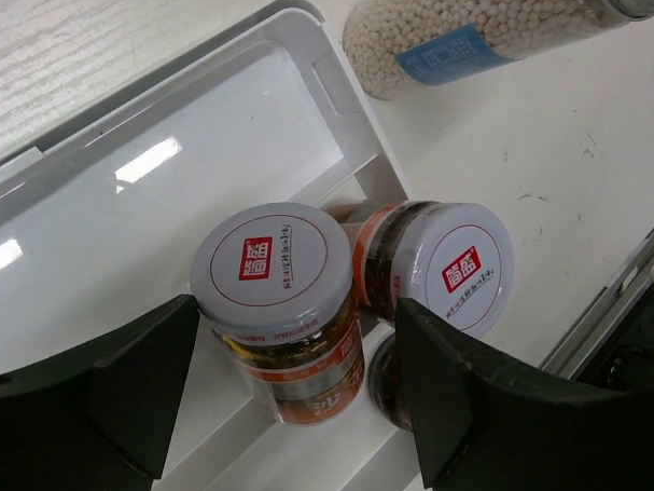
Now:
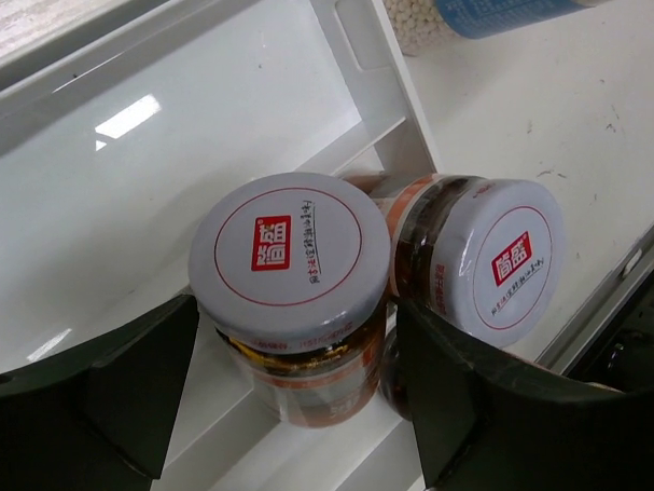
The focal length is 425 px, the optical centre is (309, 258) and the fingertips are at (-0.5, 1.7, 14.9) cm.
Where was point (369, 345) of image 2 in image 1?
[338, 343]
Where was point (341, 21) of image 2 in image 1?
[319, 76]
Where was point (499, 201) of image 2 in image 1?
[445, 220]
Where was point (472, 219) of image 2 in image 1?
[421, 236]
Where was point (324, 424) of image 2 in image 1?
[311, 421]
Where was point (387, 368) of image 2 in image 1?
[376, 376]
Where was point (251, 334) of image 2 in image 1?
[236, 329]
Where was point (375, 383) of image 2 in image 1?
[356, 385]
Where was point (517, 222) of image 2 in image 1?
[463, 238]
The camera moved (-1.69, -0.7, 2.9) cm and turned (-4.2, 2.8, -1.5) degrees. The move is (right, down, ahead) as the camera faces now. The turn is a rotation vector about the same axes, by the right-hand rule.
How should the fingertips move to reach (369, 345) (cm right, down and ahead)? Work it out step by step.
Same point in image 1: (338, 343)
Lens distortion: small
Corrected for the turn = (338, 343) rotated by (4.2, -2.8, 1.5) degrees = (315, 311)
Parallax in x = 315 - 369 = -54 px
Pixels from centre = 315 - 309 = 6 px
Depth = (focal length × move right - pixels from centre × move ahead) / parallax = (425 × (-1.69) - 6 × 2.9) / (-54) = (-718.25 - 17.4) / (-54) = -735.65 / (-54) = 13.6 cm
Right of the camera = (x - centre x) × depth / focal length = (369 - 309) × 13.6 / 425 = 1.9 cm
Down from the camera = (y - centre y) × depth / focal length = (345 - 258) × 13.6 / 425 = 2.8 cm
From the fingertips = (right, down, depth) - fingertips = (1.9, 2.8, 13.6) - (-0.5, 1.7, 14.9) = (2.4, 1.1, -1.3) cm
Between the fingers? maybe
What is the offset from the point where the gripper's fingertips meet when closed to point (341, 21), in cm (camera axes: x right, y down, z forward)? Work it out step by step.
Same point in image 1: (319, 76)
Lens distortion: small
Corrected for the turn = (319, 76) rotated by (4.2, -2.8, 1.5) degrees = (304, 38)
Parallax in x = 304 - 341 = -37 px
Pixels from centre = 304 - 309 = -5 px
Depth = (focal length × move right - pixels from centre × move ahead) / parallax = (425 × (-1.69) - (-5) × 2.9) / (-37) = (-718.25 - (-14.5)) / (-37) = -703.75 / (-37) = 19.0 cm
Right of the camera = (x - centre x) × depth / focal length = (341 - 309) × 19.0 / 425 = 1.4 cm
Down from the camera = (y - centre y) × depth / focal length = (21 - 258) × 19.0 / 425 = -10.6 cm
From the fingertips = (right, down, depth) - fingertips = (1.4, -10.6, 19.0) - (-0.5, 1.7, 14.9) = (1.9, -12.3, 4.1) cm
Between the fingers? no
